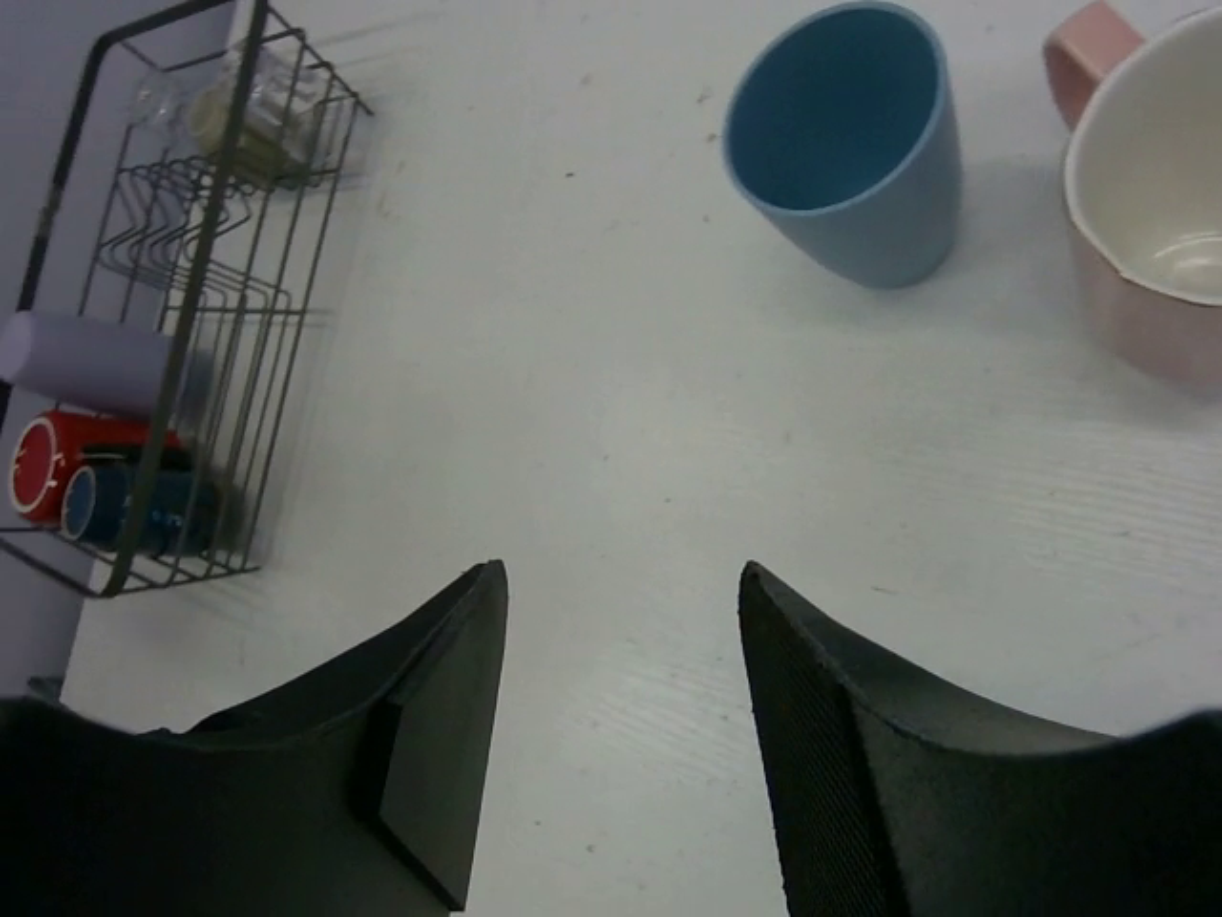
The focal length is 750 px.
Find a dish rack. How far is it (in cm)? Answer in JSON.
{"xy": [201, 253], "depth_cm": 45.5}
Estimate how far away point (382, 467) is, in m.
0.50
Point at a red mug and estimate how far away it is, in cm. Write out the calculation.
Pixel: (62, 440)
Edges: (10, 498), (112, 418)
Apparent span = sqrt((112 - 10)^2 + (498 - 418)^2) = 130 px
True span ≈ 9.1 cm
Depth = focal length * true span / apparent span = 750 * 9.1 / 130 = 52.5 cm
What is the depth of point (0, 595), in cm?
67.3
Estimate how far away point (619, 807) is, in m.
0.37
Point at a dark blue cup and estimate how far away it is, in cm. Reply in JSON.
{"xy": [842, 134], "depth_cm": 31.4}
